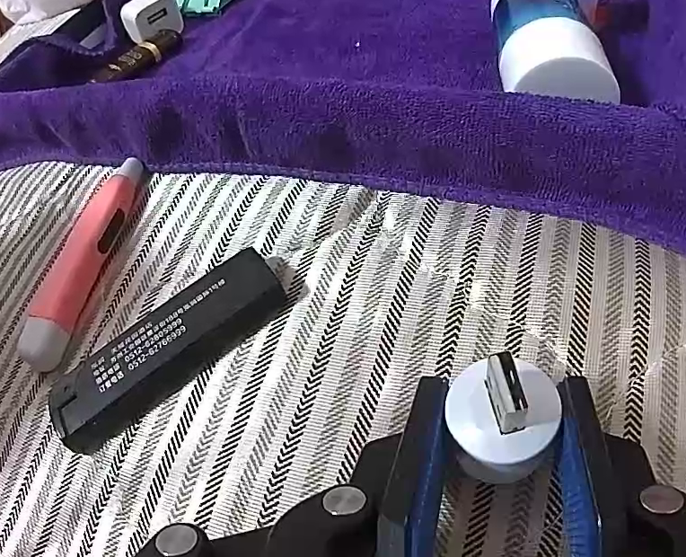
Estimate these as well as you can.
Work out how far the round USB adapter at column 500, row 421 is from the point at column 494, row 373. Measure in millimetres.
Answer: Roughly 10 mm.
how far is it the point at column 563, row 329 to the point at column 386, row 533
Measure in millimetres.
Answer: Approximately 78 mm.
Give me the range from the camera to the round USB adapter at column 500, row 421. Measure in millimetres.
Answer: The depth is 97 mm.
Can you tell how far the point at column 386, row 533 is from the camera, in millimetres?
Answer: About 76 mm.
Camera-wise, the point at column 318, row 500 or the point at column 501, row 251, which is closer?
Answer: The point at column 318, row 500 is the nearer one.
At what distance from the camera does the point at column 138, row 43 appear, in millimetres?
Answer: I'd estimate 285 mm.
